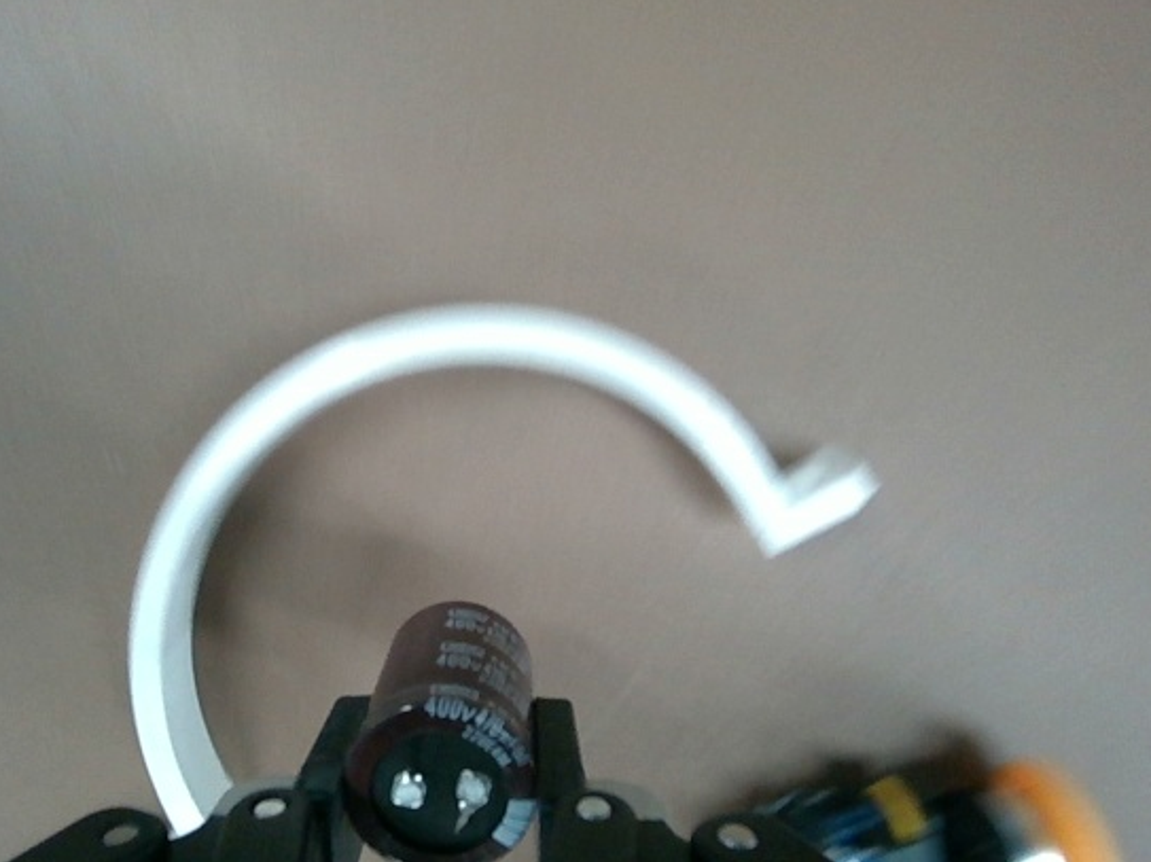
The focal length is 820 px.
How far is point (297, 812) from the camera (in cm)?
11.7
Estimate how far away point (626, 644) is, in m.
0.21
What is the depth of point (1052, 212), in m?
0.20
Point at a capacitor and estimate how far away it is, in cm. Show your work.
Pixel: (441, 755)
Edge pixels: (359, 735), (530, 735)
Size in the image = 530 - 359 = 171 px
True size ≈ 2.6 cm
Depth = focal length · true size / size in the image = 820 · 2.6 / 171 = 12.5 cm
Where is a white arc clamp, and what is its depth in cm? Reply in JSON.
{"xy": [789, 505], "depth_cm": 18.6}
